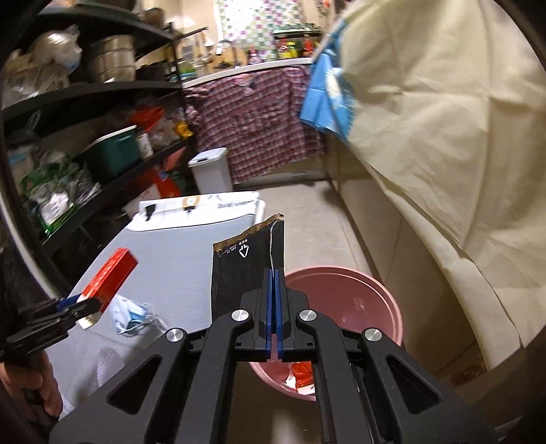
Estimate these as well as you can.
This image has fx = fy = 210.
Q: How far does the camera sit from point (426, 134)?
A: Approx. 19.2 cm.
Q: Which of the flat black packet at pixel (246, 270) and point (322, 226) is the camera farther from?
A: Point (322, 226).
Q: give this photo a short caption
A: gripper reaching into a cluttered storage room
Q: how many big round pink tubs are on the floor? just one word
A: one
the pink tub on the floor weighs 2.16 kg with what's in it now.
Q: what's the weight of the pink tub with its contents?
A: 2.16 kg
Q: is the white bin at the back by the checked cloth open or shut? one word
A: shut
Q: What distance separates the pink basin at pixel (345, 301) from the camera?
A: Approx. 39.6 cm.
Q: camera to point (270, 241) distance pls
A: Approx. 14.4 cm.
